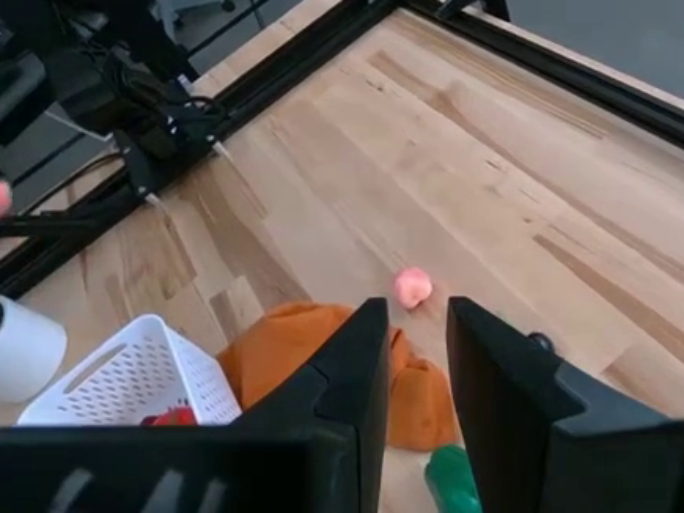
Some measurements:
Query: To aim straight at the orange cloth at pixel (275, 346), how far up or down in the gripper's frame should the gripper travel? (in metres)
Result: Down 0.179 m
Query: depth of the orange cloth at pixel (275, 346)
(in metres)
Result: Roughly 0.415 m
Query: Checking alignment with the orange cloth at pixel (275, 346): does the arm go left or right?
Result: Left
